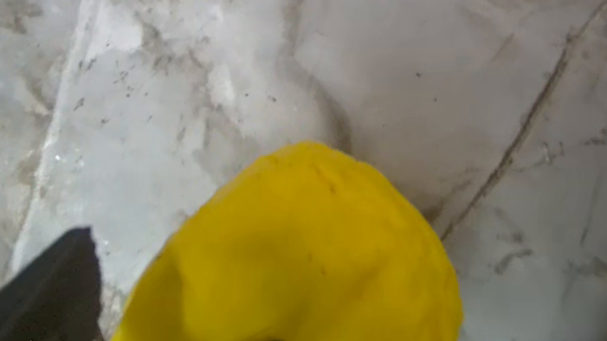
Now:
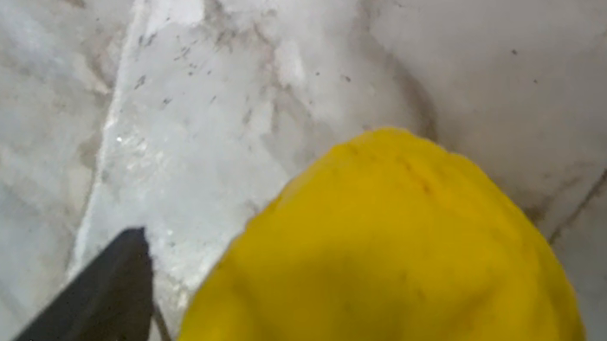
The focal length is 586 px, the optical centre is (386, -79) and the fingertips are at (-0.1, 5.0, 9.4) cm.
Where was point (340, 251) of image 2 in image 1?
[260, 240]
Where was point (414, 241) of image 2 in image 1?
[320, 230]
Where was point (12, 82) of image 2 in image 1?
out of view
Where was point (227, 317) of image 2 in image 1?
[164, 298]
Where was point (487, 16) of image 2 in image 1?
[396, 44]
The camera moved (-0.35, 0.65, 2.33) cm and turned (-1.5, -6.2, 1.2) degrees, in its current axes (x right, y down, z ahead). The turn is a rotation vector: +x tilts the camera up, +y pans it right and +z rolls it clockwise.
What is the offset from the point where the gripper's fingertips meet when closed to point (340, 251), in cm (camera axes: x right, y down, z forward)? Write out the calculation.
In image 1: (260, 240)
Lens distortion: small
Corrected for the turn = (260, 240) rotated by (1.5, 6.2, -1.2) degrees = (333, 217)
Shift in y = 217 - 251 = -34 px
Pixels from centre = 217 - (-79) = 296 px
Depth = (focal length * move down - pixels from centre * move ahead) / shift = (586 * 0.65 - 296 * 2.33) / (-34) = (380.9 - 689.68) / (-34) = -308.78 / (-34) = 9.1 cm
Right of the camera ≈ -0.7 cm
Down from the camera ≈ 4.8 cm
Offset = (right, down, depth) - fingertips = (-0.7, 4.8, 9.1) - (-0.1, 5.0, 9.4) = (-0.6, -0.2, -0.3) cm
Would the fingertips close on that exact spot? yes
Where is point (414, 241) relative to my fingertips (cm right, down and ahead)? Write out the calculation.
In image 1: (320, 230)
Lens distortion: small, but non-square pixels can throw off triangulation
Depth by eye ≈ 8.8 cm
Right of the camera ≈ 0.4 cm
Down from the camera ≈ 4.5 cm
Offset = (right, down, depth) - fingertips = (0.4, 4.5, 8.8) - (-0.1, 5.0, 9.4) = (0.5, -0.5, -0.6) cm
Would the fingertips close on that exact spot? yes
